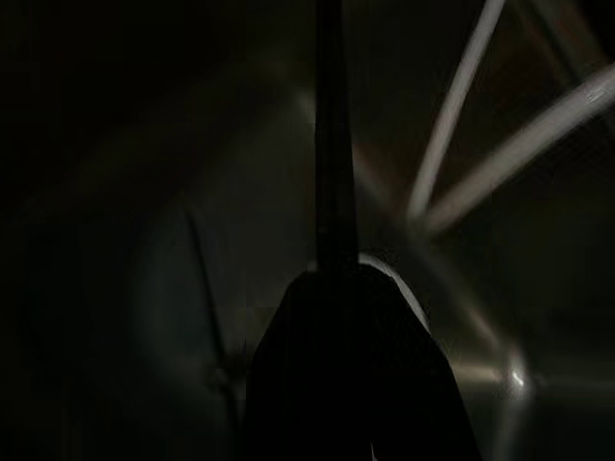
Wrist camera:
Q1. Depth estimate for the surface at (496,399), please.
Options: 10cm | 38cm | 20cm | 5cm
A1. 38cm

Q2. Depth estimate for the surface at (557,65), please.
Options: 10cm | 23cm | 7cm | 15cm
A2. 23cm

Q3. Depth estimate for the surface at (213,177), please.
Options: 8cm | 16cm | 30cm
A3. 30cm

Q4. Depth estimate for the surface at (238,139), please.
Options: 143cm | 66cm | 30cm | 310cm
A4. 30cm

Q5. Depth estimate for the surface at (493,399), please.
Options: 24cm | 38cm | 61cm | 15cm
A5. 38cm

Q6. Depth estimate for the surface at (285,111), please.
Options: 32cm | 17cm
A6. 32cm

